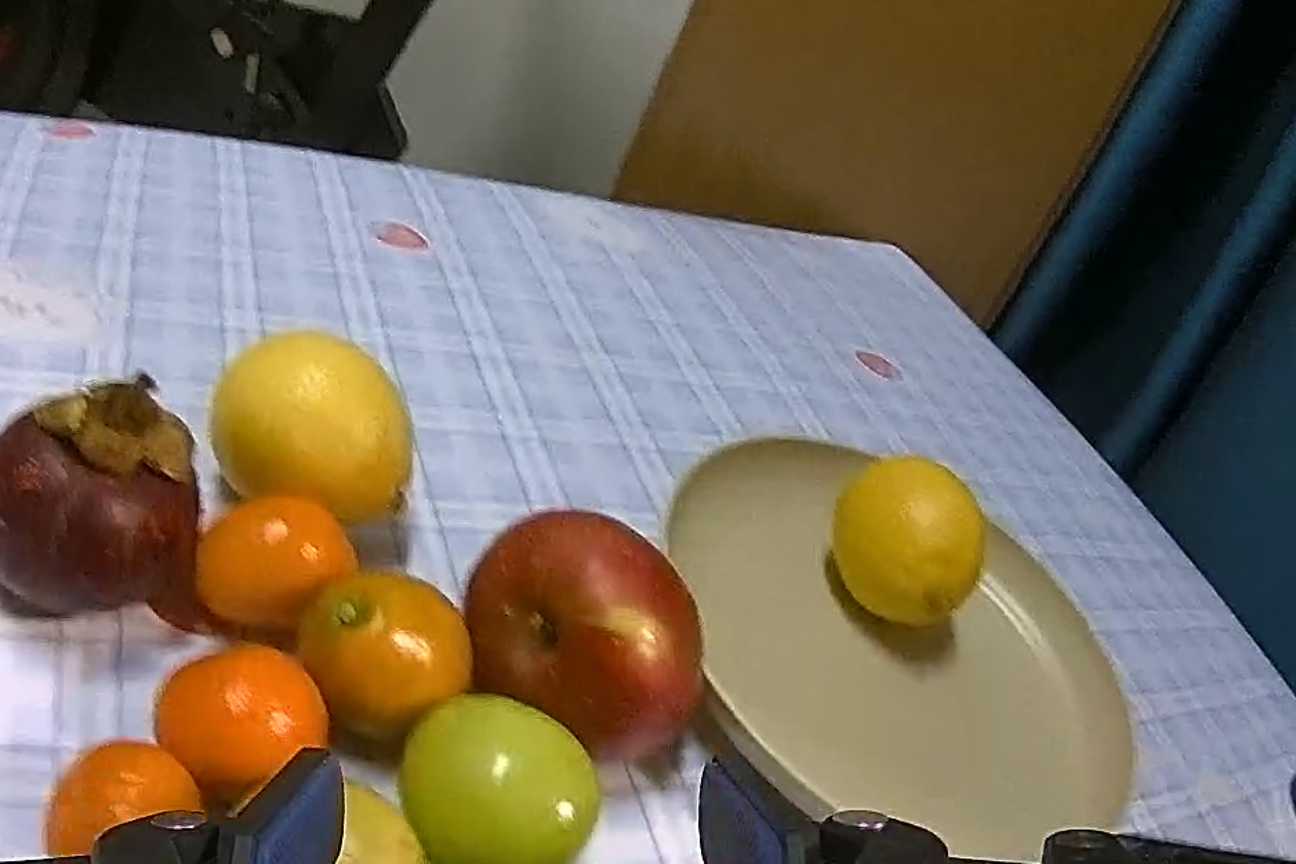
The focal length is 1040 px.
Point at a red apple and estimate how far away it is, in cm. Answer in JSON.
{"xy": [585, 627], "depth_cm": 25.6}
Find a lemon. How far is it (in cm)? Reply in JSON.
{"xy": [309, 414], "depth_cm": 28.4}
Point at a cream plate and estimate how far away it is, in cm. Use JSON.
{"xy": [991, 726], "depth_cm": 34.6}
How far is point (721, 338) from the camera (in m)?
0.506
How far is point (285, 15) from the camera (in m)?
1.045
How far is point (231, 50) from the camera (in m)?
0.864
